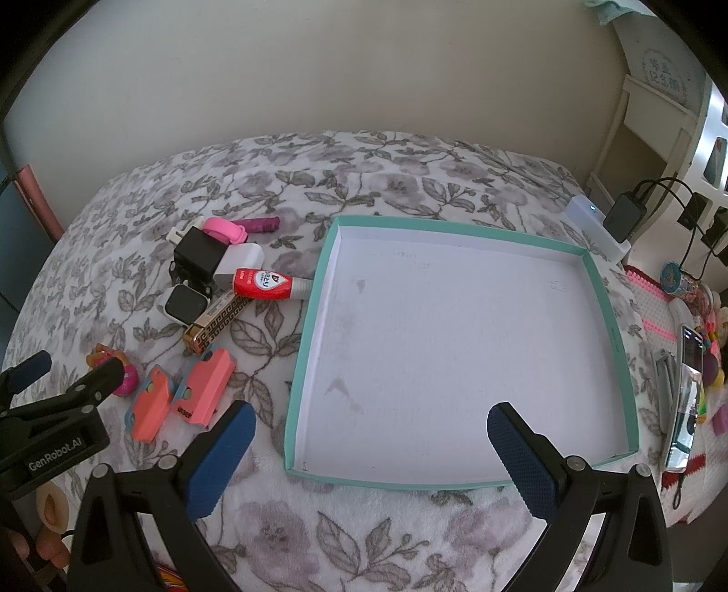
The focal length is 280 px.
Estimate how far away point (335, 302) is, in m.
0.25
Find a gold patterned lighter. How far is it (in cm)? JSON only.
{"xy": [210, 323], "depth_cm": 20.9}
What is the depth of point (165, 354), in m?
0.23
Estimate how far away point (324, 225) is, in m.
0.31
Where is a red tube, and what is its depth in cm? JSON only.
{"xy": [261, 284], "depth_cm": 22.9}
